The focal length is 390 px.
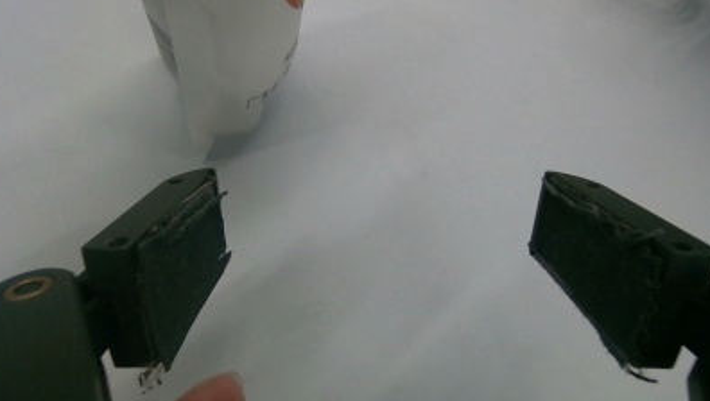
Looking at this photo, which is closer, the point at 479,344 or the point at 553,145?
the point at 479,344

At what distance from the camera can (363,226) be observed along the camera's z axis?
5.73 inches

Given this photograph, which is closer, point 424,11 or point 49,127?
point 49,127

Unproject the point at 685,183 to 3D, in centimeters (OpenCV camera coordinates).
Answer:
(16.4, -0.8, 19.2)

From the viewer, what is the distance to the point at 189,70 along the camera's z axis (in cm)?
11.4

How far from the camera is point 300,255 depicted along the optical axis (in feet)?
0.444

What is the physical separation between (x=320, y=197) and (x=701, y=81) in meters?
0.254

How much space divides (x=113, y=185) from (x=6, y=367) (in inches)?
3.85

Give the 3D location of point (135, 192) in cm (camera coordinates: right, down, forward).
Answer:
(-7.6, -0.3, 13.4)

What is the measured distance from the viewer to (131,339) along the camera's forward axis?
0.066 meters

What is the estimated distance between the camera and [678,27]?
0.851ft

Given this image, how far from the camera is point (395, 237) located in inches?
5.74

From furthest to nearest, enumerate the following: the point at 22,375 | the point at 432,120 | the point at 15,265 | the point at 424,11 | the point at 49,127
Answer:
the point at 424,11
the point at 432,120
the point at 49,127
the point at 15,265
the point at 22,375

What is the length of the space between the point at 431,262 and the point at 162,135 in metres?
0.112

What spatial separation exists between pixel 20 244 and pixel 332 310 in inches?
3.91

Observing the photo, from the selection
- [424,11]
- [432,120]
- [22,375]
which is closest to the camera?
[22,375]

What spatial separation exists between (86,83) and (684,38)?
0.348m

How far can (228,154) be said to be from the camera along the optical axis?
0.149m

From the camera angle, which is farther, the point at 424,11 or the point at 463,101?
the point at 424,11

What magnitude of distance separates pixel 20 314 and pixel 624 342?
0.104m

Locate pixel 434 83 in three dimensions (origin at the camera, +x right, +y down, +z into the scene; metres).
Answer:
(0.039, -0.058, 0.191)

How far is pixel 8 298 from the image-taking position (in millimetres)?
59

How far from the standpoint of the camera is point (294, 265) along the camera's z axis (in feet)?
0.437
